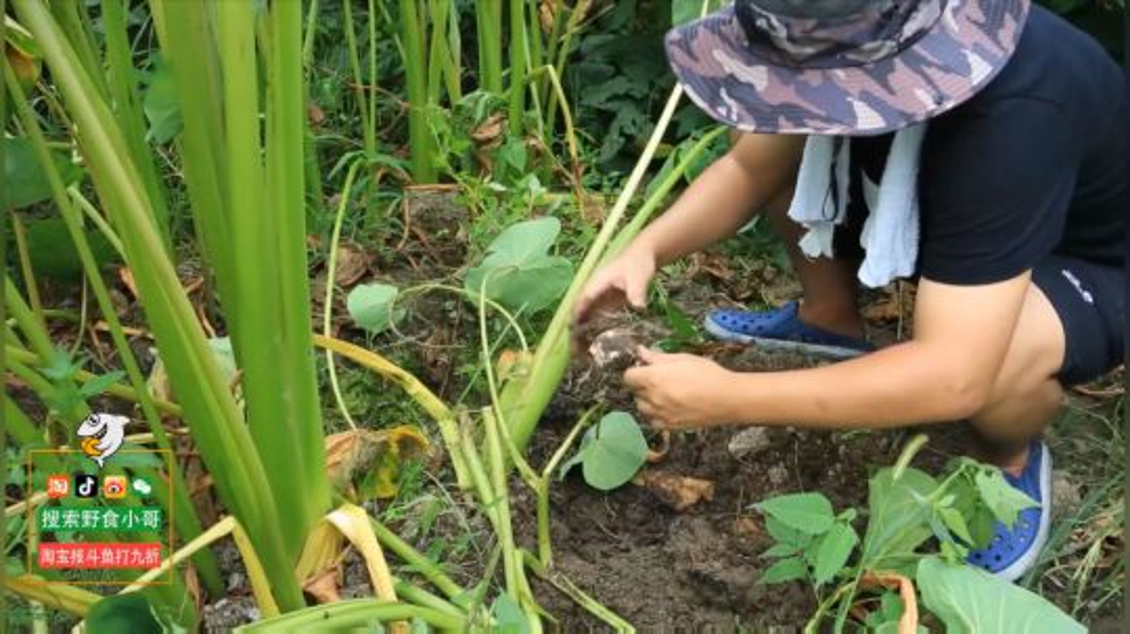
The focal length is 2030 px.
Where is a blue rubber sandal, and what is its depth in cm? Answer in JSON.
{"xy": [781, 331], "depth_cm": 316.3}
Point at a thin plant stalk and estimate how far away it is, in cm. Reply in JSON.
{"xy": [557, 329], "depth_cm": 283.5}
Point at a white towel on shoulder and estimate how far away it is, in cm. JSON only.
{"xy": [879, 199], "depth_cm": 258.6}
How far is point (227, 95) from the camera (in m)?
2.306
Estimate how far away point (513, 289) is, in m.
2.947
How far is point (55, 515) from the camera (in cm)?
252.9
